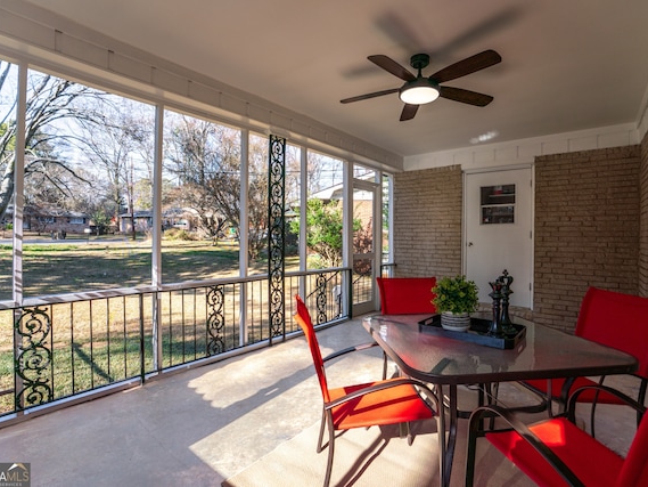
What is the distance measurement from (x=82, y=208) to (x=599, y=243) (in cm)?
561

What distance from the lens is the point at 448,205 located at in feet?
18.3

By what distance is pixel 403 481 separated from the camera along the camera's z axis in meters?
1.73

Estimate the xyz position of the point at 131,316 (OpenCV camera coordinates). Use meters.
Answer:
(-1.67, 0.63, 2.99)

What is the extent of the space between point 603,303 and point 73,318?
368 centimetres

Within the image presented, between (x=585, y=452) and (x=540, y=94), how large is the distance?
3326 mm

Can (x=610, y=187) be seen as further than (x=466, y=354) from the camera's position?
Yes

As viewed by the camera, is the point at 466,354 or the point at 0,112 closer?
the point at 466,354

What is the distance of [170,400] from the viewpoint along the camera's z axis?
2.55 m

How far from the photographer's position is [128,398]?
2575 millimetres

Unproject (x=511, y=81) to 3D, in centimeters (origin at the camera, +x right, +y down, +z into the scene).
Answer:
(172, -148, 318)

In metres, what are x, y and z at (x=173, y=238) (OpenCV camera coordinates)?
(-1.38, -0.04, 3.17)

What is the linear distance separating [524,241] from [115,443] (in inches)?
202

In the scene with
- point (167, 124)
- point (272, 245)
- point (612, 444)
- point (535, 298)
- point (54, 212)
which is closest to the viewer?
point (612, 444)

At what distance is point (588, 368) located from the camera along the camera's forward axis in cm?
143

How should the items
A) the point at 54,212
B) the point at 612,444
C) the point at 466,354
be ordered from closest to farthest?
the point at 466,354 → the point at 612,444 → the point at 54,212

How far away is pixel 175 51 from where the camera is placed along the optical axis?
2725 mm

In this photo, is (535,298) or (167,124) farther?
(535,298)

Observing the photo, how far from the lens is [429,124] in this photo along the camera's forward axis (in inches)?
172

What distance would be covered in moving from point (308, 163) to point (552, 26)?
280 centimetres

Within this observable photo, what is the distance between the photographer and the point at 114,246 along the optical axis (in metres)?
2.82

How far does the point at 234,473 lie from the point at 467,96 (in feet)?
10.0

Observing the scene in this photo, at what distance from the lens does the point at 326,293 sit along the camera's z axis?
487cm
